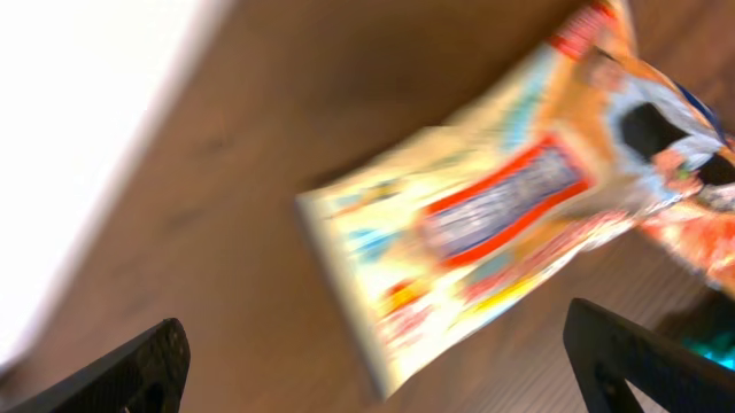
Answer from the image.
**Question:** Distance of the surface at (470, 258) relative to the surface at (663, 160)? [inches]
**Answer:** 4.5 inches

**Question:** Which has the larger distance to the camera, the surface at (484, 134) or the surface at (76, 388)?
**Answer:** the surface at (484, 134)

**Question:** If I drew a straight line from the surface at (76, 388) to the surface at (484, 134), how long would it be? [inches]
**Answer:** 9.1 inches

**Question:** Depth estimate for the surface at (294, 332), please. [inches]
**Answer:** 11.4 inches

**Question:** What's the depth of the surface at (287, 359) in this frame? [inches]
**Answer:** 11.4 inches

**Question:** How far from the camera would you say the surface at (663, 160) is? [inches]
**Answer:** 7.4 inches

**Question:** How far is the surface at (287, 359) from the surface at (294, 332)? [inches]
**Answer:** 0.9 inches

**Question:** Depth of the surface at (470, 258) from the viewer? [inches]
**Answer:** 9.5 inches

